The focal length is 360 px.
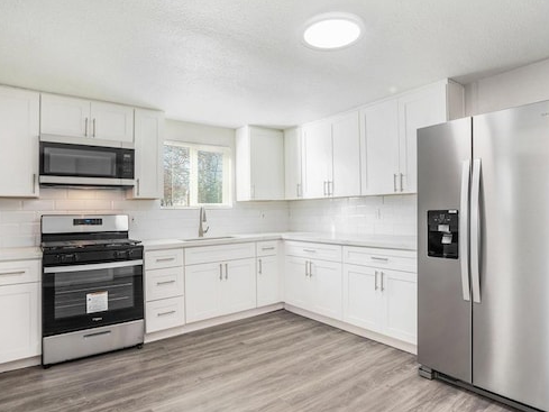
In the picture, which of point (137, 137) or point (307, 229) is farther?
point (307, 229)

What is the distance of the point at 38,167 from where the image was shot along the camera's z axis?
333 centimetres

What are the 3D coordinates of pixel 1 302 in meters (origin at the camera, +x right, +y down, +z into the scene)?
(-2.10, 0.75, 2.90)

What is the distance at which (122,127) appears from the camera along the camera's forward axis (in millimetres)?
3756

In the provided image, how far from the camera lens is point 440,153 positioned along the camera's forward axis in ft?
8.04

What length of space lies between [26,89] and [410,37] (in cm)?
324

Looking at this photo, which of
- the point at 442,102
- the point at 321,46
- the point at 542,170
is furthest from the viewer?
the point at 442,102

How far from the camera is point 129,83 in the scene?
10.4 feet

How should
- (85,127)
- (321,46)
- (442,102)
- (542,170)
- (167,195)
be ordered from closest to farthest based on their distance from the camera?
1. (542,170)
2. (321,46)
3. (442,102)
4. (85,127)
5. (167,195)

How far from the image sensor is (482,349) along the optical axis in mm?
2208

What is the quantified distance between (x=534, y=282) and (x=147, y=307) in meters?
3.12

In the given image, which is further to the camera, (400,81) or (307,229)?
(307,229)

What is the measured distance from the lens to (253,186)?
465 cm

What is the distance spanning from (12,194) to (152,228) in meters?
1.32

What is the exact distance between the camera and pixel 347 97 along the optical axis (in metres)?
3.50

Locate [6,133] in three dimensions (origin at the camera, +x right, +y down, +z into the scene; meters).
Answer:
(-2.29, -0.62, 3.22)

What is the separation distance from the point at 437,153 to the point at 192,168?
9.95 feet

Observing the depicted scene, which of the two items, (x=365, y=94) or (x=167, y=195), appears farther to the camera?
(x=167, y=195)

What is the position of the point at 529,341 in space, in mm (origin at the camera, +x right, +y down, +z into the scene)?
(1478, 787, 2000)

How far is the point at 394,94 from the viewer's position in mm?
3406

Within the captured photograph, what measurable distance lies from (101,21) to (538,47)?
2.87 meters

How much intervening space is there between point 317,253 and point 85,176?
2.40 meters

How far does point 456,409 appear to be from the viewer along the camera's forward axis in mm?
2138
